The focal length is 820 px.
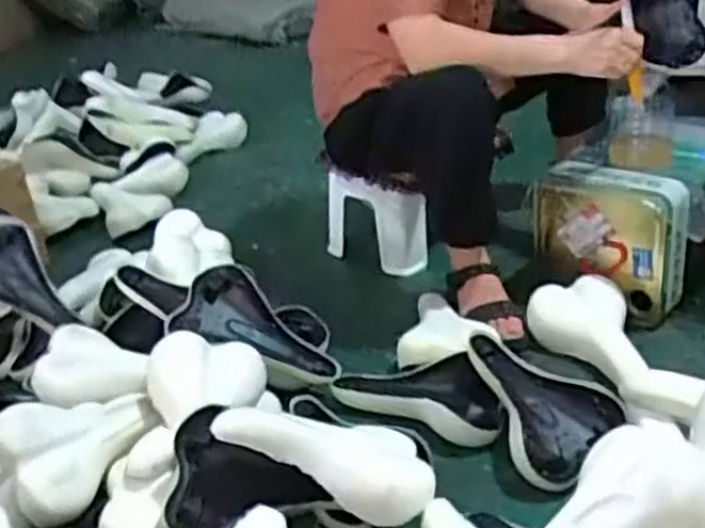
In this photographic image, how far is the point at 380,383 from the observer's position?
3.979 ft

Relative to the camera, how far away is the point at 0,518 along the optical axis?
98.1 cm

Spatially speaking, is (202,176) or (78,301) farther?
(202,176)

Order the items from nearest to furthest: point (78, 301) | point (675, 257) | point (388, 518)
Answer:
point (388, 518)
point (675, 257)
point (78, 301)

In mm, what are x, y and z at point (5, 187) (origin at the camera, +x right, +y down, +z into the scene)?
(-683, -151, 1602)

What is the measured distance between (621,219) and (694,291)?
17.7cm

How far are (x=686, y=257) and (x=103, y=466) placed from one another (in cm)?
91.3

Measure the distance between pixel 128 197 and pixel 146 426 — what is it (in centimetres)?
88.6

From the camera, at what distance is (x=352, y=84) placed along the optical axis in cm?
140.6

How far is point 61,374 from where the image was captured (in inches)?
47.11

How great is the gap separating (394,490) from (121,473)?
1.157 ft

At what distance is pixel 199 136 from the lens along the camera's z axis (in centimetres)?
217.9

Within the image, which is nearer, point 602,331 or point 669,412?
point 669,412

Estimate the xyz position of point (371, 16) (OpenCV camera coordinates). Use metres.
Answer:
(0.029, -0.378, 1.249)

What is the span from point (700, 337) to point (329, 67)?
746 millimetres

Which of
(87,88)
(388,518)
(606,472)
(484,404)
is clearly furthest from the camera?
(87,88)

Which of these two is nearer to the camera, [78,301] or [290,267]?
[78,301]

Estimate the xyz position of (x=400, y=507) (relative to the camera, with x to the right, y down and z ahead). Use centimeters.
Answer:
(5.4, 27.4, 92.1)

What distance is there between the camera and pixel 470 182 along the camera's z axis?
4.984 ft

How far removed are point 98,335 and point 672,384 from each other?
80.2 cm

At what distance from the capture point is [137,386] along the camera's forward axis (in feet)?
3.984

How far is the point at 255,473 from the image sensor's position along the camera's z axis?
3.154 ft

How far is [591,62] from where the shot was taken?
1.209m
